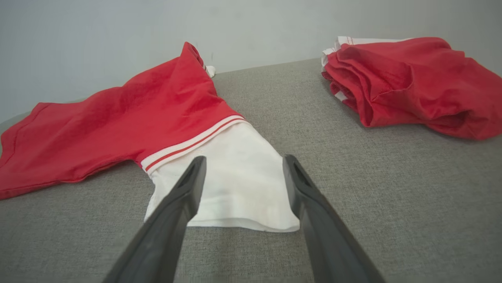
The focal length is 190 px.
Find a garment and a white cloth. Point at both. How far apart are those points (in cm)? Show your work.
Garment: at (406, 81), depth ≈ 16.1 cm
White cloth: at (244, 201), depth ≈ 14.7 cm
Difference in the image plane ≈ 17.2 cm
Depth difference = 16.1 - 14.7 = 1.4 cm
Straight-line distance = √(difference in the image plane² + depth difference²) = √(17.2² + 1.4²) = 17.3 cm
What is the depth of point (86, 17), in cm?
46.1
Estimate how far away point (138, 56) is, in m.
0.524
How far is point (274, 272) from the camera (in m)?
0.122
